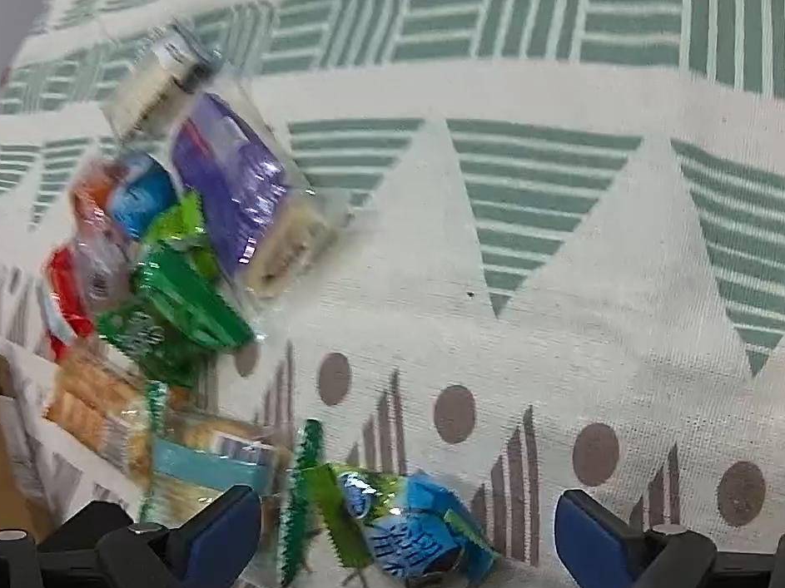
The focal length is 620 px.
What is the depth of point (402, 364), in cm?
19.6
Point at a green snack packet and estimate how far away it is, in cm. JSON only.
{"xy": [167, 285], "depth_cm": 21.3}
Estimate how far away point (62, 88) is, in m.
0.377
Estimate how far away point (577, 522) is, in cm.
11.7
